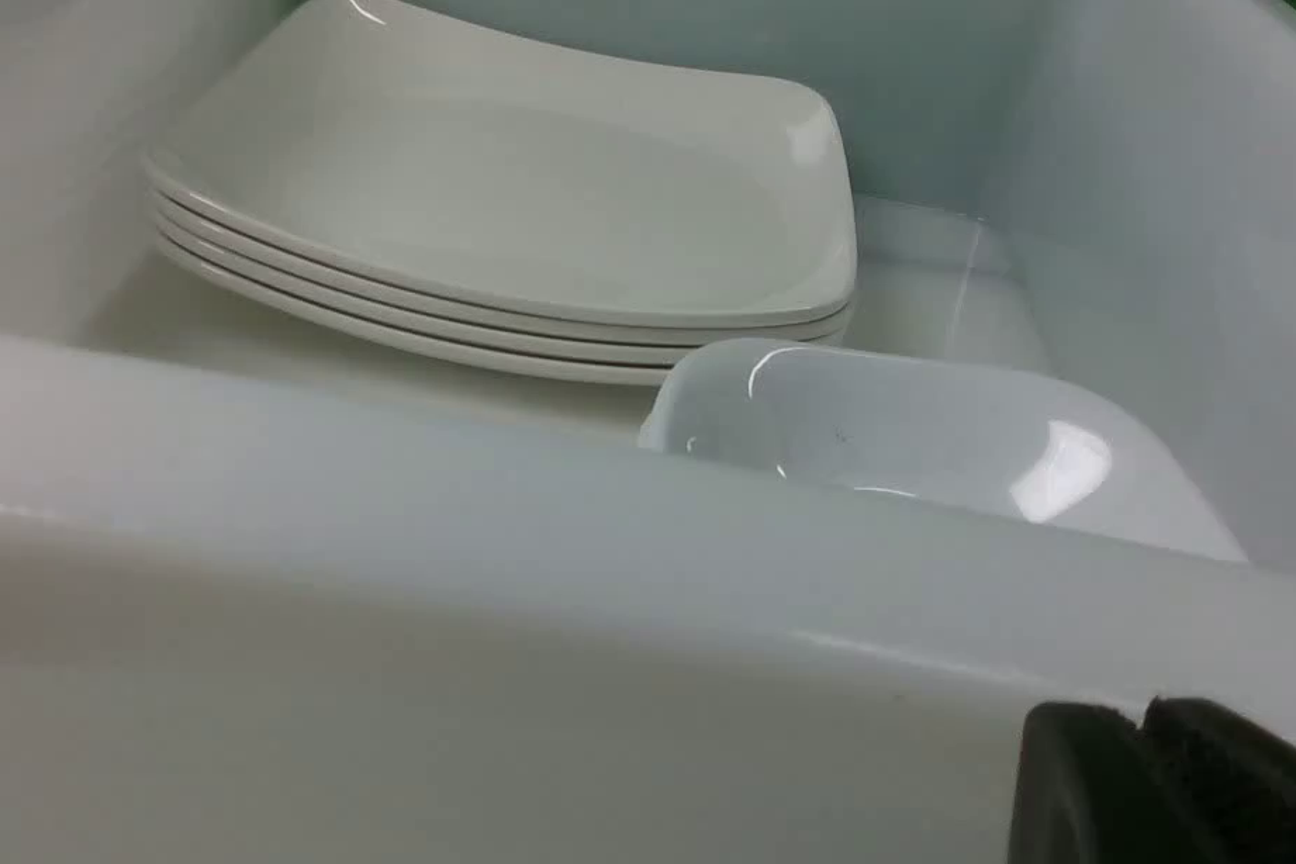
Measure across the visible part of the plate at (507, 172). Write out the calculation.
Physical size ≈ 23.3 cm
Edge pixels: (197, 102), (855, 239)
Size in pixels = √((855 - 197)² + (239 - 102)²) = 672 px
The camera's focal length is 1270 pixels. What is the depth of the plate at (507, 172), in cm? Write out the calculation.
Distance from the camera = focal length × physical size / size in pixels = 1270 × 23.3 / 672 = 44.0 cm
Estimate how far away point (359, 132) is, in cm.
46.6
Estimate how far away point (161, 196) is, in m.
0.388
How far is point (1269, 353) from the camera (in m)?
0.339
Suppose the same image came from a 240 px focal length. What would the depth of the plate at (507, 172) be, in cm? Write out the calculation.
Distance from the camera = focal length × physical size / size in pixels = 240 × 23.3 / 672 = 8.3 cm
